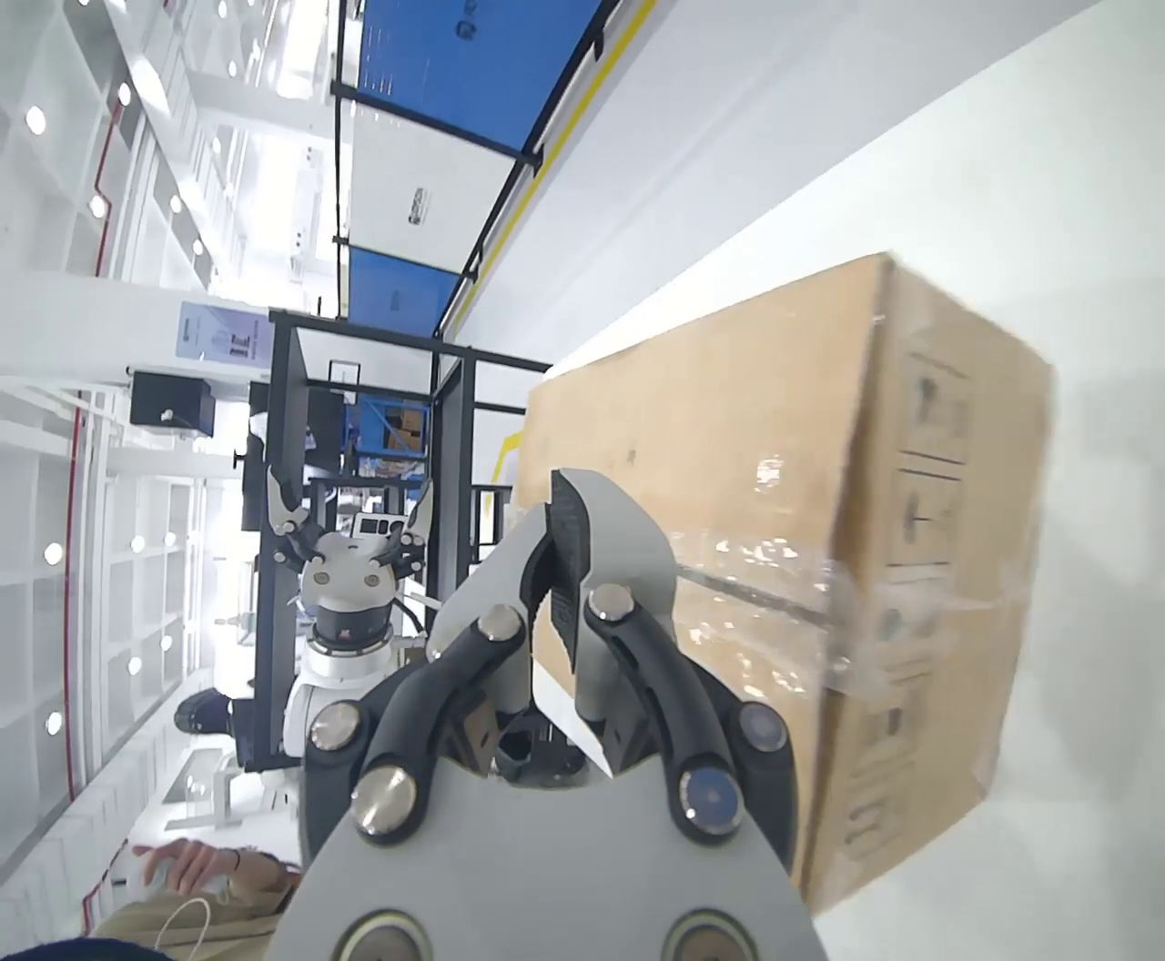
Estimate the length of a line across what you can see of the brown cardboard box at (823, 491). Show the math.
True size ≈ 25.0 cm
Edges: (699, 320), (999, 732)
Size in pixels = sqrt((999 - 699)^2 + (732 - 320)^2) = 510 px
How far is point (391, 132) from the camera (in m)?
1.91
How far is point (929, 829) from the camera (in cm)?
17.9
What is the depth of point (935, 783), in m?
0.18
